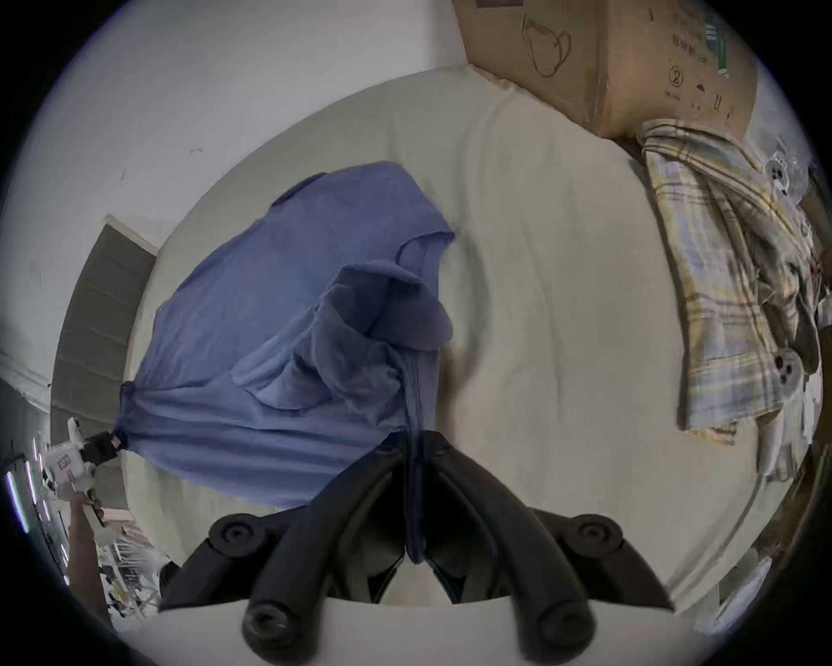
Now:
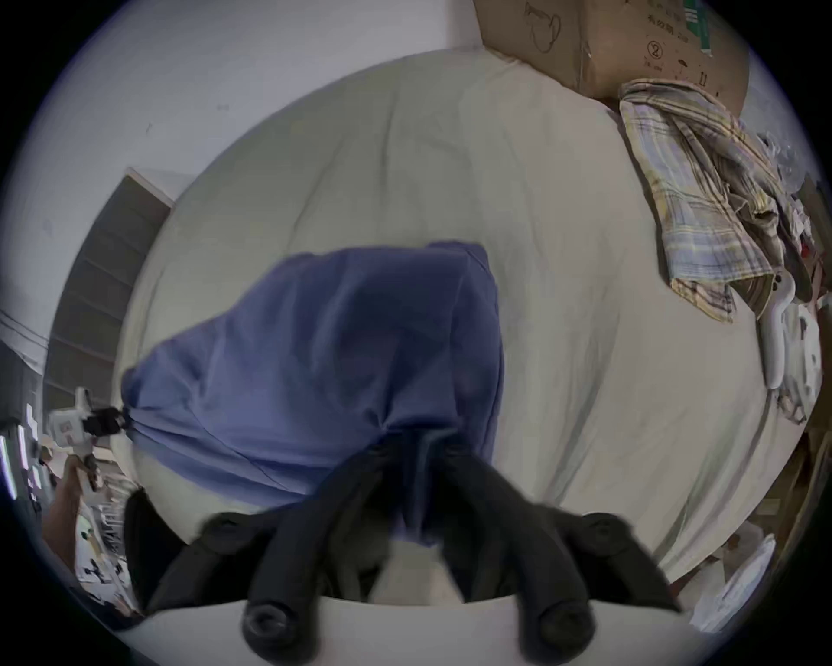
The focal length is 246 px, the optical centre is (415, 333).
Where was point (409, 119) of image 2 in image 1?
[398, 195]
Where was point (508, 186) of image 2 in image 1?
[532, 334]
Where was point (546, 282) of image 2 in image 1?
[563, 470]
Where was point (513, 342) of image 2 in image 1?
hidden
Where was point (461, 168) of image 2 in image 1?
[473, 301]
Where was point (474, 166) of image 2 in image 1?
[488, 297]
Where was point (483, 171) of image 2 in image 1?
[500, 308]
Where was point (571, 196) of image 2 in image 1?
[602, 342]
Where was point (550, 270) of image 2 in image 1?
[568, 456]
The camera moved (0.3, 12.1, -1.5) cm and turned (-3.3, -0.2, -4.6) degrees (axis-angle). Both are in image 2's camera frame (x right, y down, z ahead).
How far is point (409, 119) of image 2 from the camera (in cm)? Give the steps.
Match in image 1: (398, 195)
Lens distortion: too large to triangulate
Depth ≈ 24.6 cm
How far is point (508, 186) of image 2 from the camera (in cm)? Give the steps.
Match in image 1: (532, 334)
Lens distortion: too large to triangulate
Depth ≈ 17.2 cm
